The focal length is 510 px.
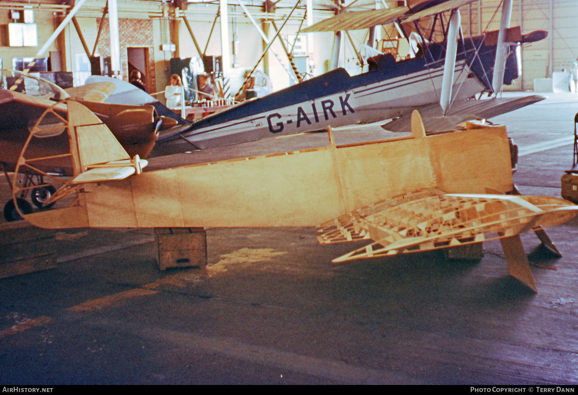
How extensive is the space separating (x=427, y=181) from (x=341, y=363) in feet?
6.32

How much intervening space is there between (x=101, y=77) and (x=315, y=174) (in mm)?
7119

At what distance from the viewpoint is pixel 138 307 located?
158 inches

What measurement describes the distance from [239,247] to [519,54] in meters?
7.48

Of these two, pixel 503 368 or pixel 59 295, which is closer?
pixel 503 368

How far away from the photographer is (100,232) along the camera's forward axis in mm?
6461

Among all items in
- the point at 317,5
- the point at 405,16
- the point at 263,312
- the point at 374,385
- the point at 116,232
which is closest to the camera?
the point at 374,385

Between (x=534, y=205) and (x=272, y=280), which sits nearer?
(x=534, y=205)

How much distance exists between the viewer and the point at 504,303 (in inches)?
151

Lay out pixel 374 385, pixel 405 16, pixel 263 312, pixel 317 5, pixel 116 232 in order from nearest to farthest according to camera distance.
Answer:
pixel 374 385 < pixel 263 312 < pixel 116 232 < pixel 405 16 < pixel 317 5

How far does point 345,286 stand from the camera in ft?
14.2

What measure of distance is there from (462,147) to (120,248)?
375 cm

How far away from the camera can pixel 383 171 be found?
4.35 meters

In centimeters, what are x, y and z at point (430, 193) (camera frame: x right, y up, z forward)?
(116, 3, 421)

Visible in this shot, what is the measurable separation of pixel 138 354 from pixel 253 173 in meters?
1.78

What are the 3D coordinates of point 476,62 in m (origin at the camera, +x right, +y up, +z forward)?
(3.40, 2.44, 9.27)

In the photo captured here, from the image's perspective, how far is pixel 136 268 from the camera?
497cm

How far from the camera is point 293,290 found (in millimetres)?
4281

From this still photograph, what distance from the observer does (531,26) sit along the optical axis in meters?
35.1

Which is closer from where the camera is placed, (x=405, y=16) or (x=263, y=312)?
(x=263, y=312)

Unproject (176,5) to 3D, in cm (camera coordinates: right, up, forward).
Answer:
(-492, 837, 2239)

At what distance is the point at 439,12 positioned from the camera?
335 inches

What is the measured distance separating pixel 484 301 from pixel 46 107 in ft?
16.4
